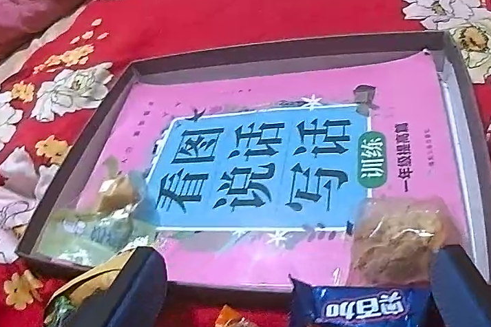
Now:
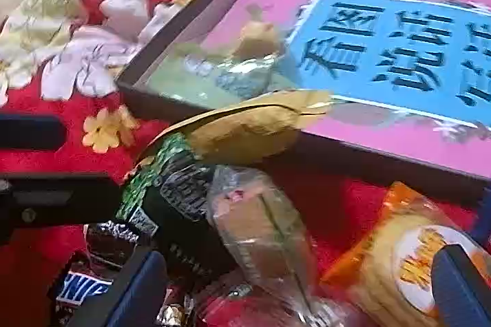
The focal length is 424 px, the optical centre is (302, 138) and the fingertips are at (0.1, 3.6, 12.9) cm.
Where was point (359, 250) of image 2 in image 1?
out of view
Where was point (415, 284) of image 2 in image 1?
out of view
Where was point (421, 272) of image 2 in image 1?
out of view
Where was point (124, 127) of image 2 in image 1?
[31, 287]
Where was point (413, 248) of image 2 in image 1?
out of view
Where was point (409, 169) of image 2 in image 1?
[231, 294]
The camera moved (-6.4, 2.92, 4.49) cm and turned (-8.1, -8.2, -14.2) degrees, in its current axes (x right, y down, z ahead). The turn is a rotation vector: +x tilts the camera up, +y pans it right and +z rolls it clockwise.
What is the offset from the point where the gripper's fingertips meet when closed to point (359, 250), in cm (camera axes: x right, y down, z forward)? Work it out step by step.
Match in image 1: out of view, so can't triangulate
Estimated depth ≈ 14.1 cm
Right of the camera = (x - centre x) × depth / focal length = (359 - 302) × 14.1 / 424 = 1.9 cm
Down from the camera = (y - centre y) × depth / focal length = (250 - 138) × 14.1 / 424 = 3.7 cm
Offset = (right, down, depth) - fingertips = (1.9, 3.7, 14.1) - (0.1, 3.6, 12.9) = (1.8, 0.1, 1.2) cm
Between the fingers? maybe
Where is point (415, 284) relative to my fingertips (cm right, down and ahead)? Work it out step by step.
Match in image 1: out of view, so can't triangulate
Estimated depth ≈ 12.9 cm
Right of the camera ≈ 3.7 cm
Down from the camera ≈ 4.8 cm
Offset = (right, down, depth) - fingertips = (3.7, 4.8, 12.9) - (0.1, 3.6, 12.9) = (3.6, 1.2, 0.0) cm
Between the fingers? maybe
